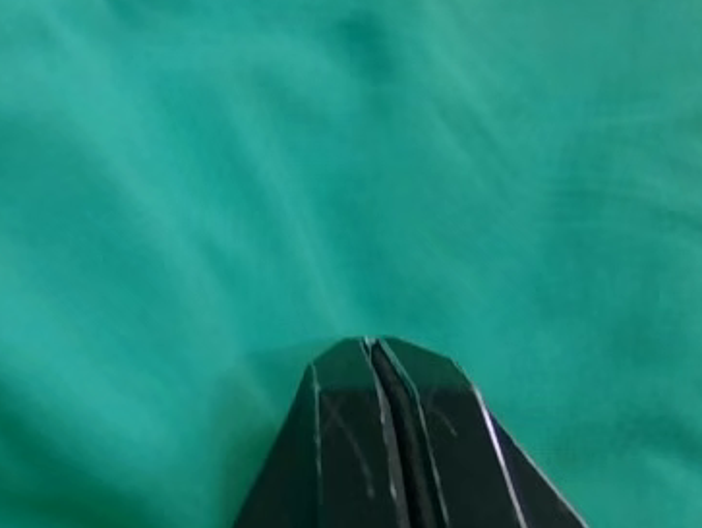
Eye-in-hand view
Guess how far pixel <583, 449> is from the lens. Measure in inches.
3.8 in
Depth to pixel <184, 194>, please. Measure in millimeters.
100 mm
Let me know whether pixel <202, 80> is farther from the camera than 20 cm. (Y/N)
N
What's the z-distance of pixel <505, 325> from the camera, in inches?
4.1 in
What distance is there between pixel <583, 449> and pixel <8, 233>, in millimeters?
74 mm
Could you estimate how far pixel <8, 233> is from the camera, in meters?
0.087 m
